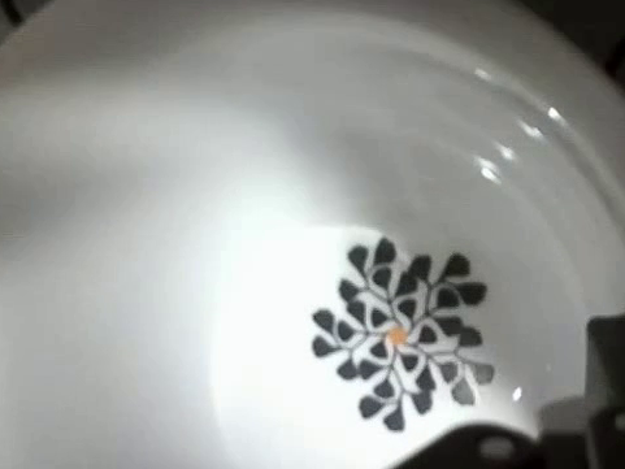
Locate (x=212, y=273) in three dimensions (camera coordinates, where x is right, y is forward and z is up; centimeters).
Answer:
(-2.0, 20.0, -0.8)

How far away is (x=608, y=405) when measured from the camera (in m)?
0.128

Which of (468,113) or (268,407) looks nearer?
(468,113)

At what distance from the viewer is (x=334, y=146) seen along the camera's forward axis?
17.8cm

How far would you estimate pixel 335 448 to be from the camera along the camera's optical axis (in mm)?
203

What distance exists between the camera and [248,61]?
163 mm

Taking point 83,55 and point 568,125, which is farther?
point 83,55

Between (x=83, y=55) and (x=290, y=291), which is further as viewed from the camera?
(x=290, y=291)

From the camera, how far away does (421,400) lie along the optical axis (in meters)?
0.197

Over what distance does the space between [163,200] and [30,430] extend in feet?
0.171

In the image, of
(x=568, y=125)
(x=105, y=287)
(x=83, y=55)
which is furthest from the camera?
(x=105, y=287)

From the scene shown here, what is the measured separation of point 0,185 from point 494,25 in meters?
0.093

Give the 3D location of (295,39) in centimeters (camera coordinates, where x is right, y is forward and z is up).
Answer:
(-0.2, 15.5, 3.1)

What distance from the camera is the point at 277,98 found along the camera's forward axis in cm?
17.0

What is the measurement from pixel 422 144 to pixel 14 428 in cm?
9.6

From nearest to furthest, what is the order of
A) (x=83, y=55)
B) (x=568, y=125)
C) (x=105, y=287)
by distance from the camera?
(x=568, y=125)
(x=83, y=55)
(x=105, y=287)

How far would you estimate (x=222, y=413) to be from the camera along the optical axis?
206 millimetres

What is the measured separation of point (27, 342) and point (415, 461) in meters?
0.103

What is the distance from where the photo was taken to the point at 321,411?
0.666 ft

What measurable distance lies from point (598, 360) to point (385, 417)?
6.5cm

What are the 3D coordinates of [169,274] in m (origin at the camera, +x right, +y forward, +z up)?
(-0.028, 0.198, -0.008)

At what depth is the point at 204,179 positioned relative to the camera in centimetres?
18.7
